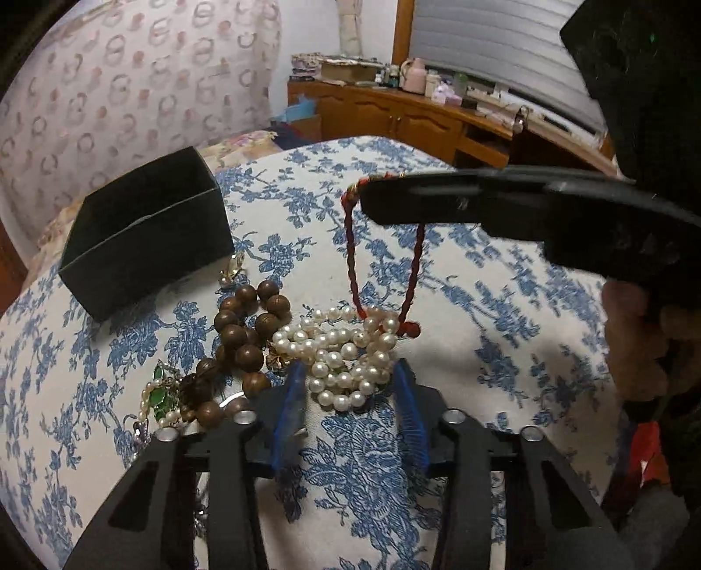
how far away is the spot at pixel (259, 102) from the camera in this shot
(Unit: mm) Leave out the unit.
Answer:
1581
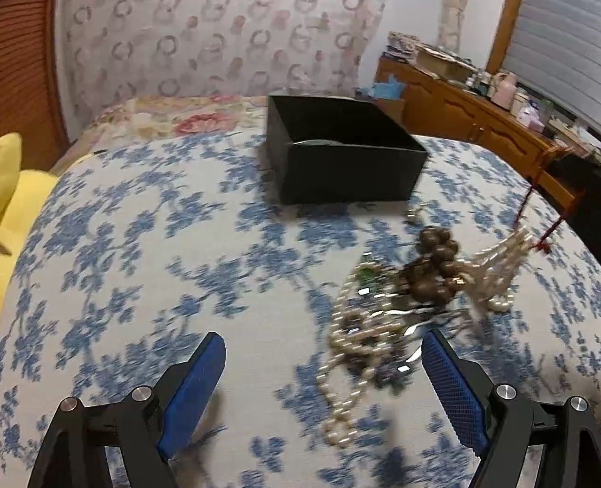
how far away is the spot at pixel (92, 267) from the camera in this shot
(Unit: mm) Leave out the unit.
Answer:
171
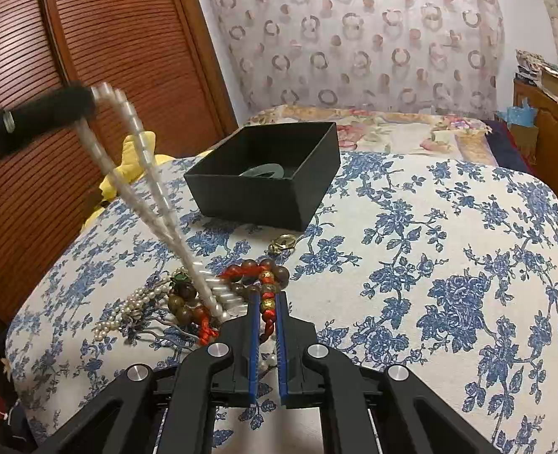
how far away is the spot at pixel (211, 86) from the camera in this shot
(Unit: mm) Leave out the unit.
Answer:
1263
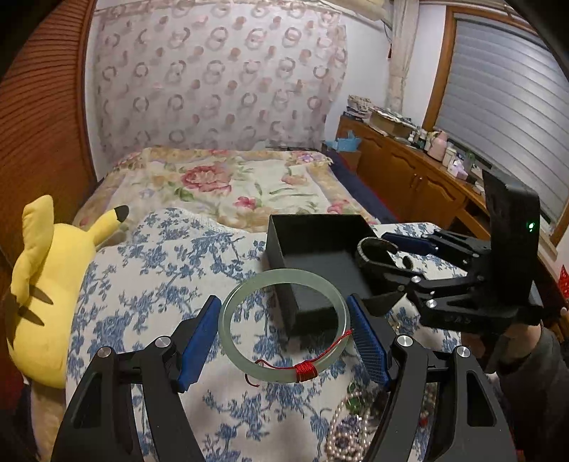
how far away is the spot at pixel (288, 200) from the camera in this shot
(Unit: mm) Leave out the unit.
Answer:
926
